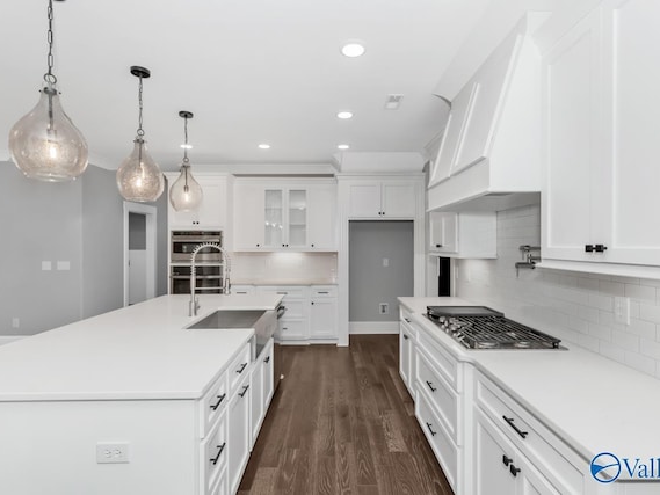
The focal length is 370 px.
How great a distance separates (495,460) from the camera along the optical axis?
1504 millimetres

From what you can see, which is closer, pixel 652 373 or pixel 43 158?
pixel 652 373

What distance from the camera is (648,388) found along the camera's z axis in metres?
1.31

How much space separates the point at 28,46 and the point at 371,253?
14.6 feet

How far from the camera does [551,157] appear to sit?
5.31 ft

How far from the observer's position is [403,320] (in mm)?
3402

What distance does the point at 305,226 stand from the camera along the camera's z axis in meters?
5.46

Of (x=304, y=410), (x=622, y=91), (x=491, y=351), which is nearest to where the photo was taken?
(x=622, y=91)

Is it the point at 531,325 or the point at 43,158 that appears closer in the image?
the point at 43,158

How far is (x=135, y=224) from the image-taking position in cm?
664

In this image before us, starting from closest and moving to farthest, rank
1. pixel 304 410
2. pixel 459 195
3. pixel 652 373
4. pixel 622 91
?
pixel 622 91, pixel 652 373, pixel 459 195, pixel 304 410

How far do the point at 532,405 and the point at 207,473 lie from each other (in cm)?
122

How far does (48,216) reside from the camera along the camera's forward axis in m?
4.88

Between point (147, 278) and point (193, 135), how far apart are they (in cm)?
315

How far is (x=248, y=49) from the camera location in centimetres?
226

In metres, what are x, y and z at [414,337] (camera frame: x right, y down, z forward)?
(0.68, 0.73, 2.94)

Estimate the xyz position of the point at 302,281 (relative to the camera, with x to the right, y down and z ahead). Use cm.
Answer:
(-41, 51, 552)

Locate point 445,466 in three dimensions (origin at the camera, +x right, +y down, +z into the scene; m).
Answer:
(0.67, 1.25, 2.08)

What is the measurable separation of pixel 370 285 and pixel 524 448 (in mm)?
4497

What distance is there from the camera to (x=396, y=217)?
16.6ft

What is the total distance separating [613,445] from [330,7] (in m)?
2.08

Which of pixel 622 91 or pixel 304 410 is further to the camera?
pixel 304 410

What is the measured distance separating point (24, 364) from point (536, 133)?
2.52 meters
